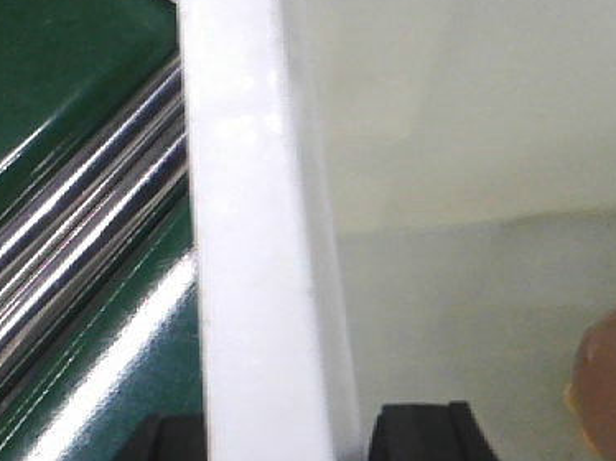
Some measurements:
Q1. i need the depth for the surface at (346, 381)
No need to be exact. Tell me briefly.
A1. Roughly 4 in.

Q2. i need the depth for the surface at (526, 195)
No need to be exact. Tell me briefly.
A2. Roughly 13 in.

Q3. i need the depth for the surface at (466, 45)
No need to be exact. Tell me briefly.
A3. Roughly 9 in.

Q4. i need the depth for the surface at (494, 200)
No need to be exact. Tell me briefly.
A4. Roughly 13 in.

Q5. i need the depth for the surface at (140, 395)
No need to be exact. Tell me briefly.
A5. Roughly 17 in.

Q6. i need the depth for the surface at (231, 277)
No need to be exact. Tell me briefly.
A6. Roughly 4 in.

